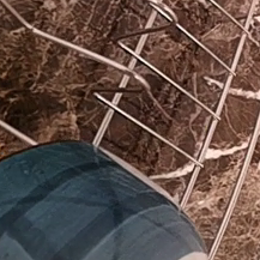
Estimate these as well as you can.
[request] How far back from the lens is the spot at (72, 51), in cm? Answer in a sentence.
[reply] In camera coordinates, the spot at (72, 51) has a depth of 21.6 cm.
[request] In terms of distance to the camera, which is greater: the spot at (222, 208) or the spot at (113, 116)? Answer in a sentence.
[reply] Seen from the camera, of the spot at (222, 208) and the spot at (113, 116) the further one is the spot at (222, 208).
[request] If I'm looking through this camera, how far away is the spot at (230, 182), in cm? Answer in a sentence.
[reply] From the viewpoint of this photo, the spot at (230, 182) is 26.8 cm away.
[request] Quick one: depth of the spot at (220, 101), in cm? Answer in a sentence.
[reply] From where the picture was taken, the spot at (220, 101) is about 26.7 cm away.
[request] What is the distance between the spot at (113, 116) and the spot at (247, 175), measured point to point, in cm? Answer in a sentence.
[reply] From the spot at (113, 116) to the spot at (247, 175) it is 11.1 cm.
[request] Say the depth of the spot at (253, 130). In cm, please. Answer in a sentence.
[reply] From where the picture was taken, the spot at (253, 130) is about 28.1 cm away.
